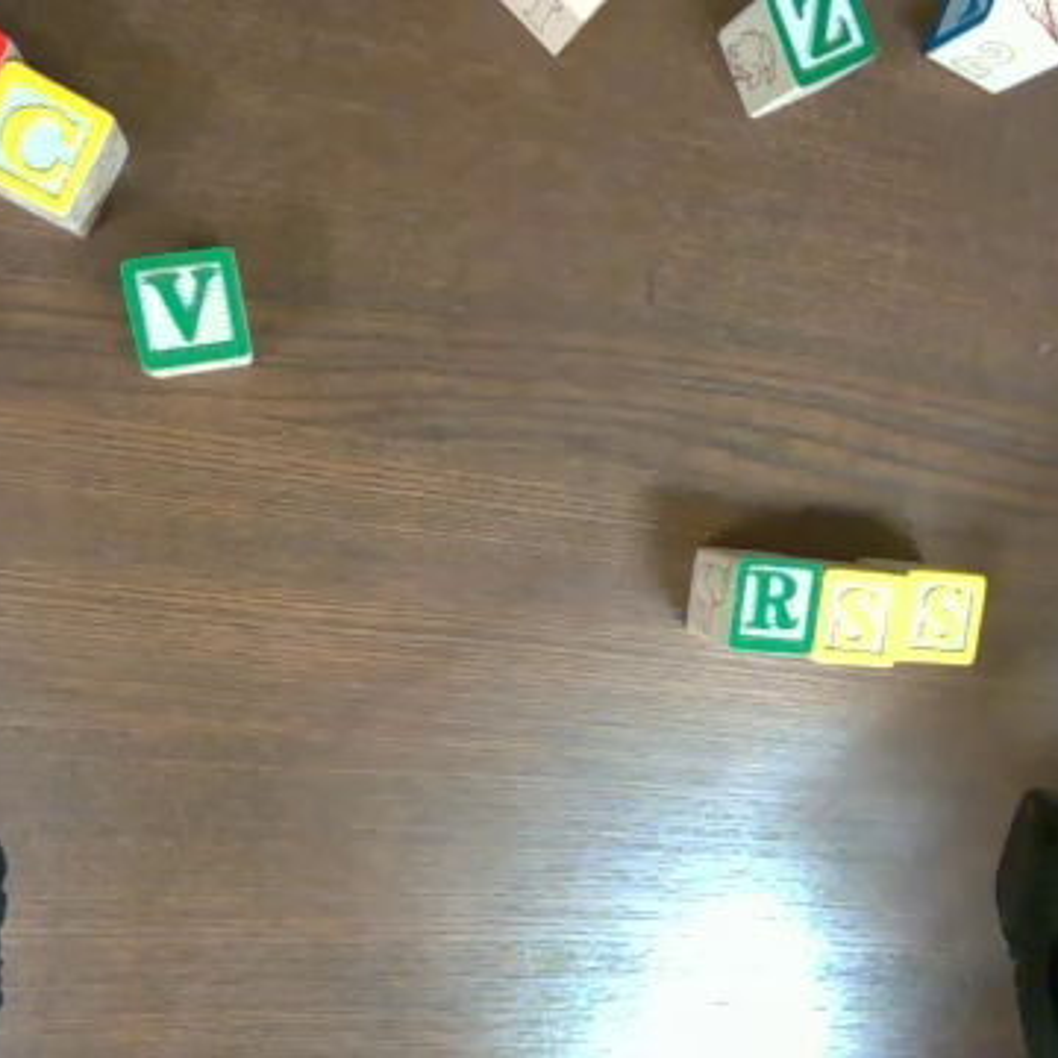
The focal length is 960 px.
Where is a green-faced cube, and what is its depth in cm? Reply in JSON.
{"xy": [180, 283], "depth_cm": 25.7}
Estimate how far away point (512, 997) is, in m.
0.330
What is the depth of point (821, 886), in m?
0.351
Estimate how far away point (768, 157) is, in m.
0.319
